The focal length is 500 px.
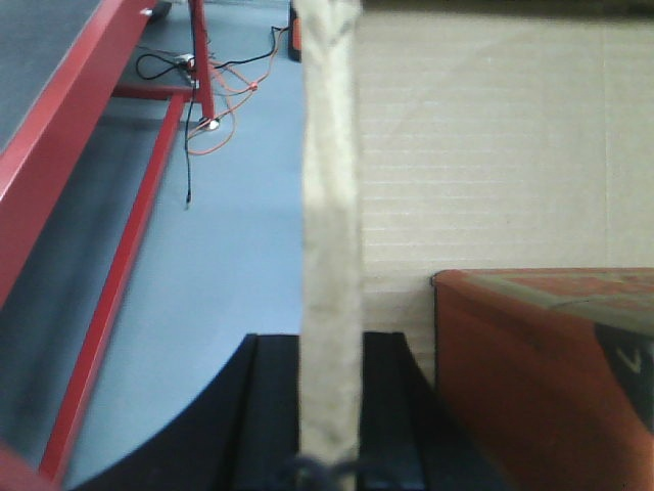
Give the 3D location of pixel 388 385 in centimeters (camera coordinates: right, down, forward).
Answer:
(1.3, 2.8, 9.0)

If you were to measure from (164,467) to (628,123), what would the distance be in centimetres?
28.7

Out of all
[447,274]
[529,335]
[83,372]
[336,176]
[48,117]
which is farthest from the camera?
[83,372]

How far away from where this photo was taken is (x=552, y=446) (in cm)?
17.3

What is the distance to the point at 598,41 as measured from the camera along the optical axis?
269 mm

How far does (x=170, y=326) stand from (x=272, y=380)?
1.046m

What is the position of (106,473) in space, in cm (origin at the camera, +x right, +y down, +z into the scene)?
(-2.8, 3.3, 6.7)

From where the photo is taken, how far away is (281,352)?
0.100 meters

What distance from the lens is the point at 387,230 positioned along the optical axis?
0.253 m

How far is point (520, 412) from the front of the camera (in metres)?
0.186

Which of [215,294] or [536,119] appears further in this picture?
[215,294]

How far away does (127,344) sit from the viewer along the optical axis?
3.479 feet

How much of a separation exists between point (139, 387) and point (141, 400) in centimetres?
2.6

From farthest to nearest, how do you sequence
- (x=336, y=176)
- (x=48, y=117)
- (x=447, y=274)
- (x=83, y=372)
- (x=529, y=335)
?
(x=83, y=372) → (x=48, y=117) → (x=447, y=274) → (x=529, y=335) → (x=336, y=176)

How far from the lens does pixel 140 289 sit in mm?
1091

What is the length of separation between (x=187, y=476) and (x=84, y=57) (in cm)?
85.1

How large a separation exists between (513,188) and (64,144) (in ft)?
2.238

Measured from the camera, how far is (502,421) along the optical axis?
20.2 cm

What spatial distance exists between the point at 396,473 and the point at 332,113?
0.177 ft

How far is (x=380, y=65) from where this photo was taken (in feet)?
0.850

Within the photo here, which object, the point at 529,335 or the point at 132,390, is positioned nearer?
the point at 529,335

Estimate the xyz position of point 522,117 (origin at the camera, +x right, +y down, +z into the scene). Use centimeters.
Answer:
(10.7, -5.5, 26.3)

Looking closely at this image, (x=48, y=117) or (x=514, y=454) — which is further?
(x=48, y=117)
